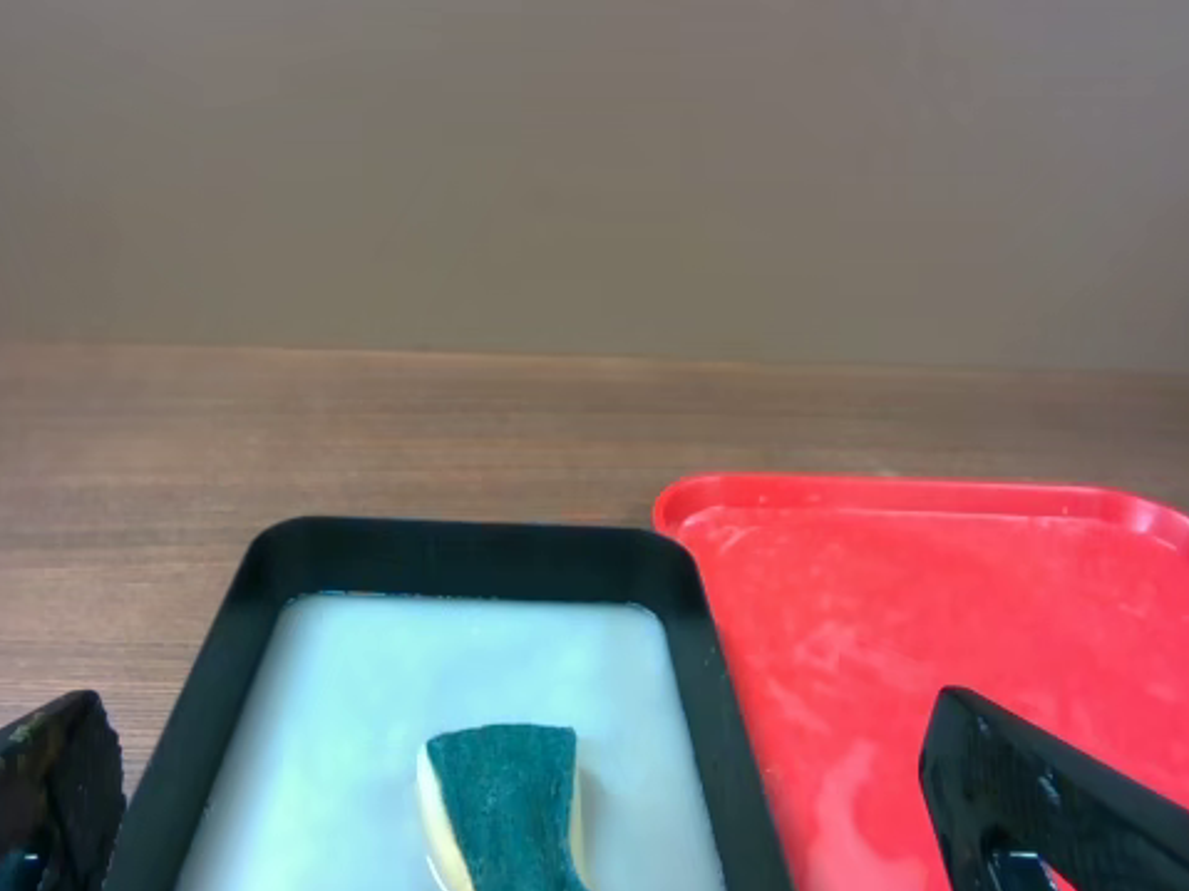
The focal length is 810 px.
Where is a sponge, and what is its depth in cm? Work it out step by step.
Position in the image: (497, 770)
Edge pixels: (422, 817), (578, 806)
Apparent span = √((578 − 422)² + (817 − 806)²) = 156 px
Actual span ≈ 4.9 cm
Depth = focal length × actual span ÷ apparent span = 810 × 4.9 ÷ 156 = 25.4 cm
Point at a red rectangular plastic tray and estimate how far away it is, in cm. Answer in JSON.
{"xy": [1053, 596], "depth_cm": 38.6}
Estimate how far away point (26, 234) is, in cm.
55.6
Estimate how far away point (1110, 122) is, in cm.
54.2
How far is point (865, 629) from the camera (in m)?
0.36
